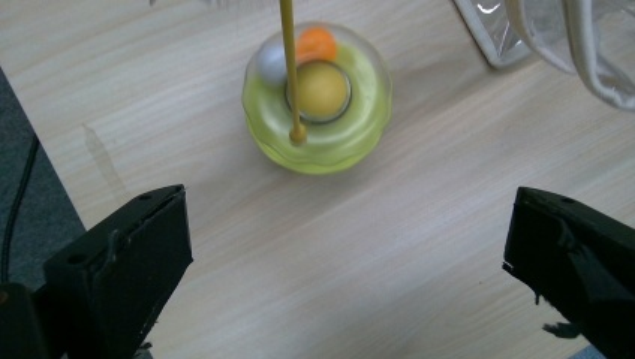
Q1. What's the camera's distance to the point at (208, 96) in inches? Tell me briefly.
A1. It's roughly 9.1 inches from the lens.

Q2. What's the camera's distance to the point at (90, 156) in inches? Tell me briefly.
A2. It's roughly 8.8 inches from the lens.

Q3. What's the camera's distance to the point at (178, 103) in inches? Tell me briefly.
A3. It's roughly 9.0 inches from the lens.

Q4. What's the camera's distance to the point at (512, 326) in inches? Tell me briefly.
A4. It's roughly 9.7 inches from the lens.

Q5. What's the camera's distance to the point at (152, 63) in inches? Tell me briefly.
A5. It's roughly 9.0 inches from the lens.

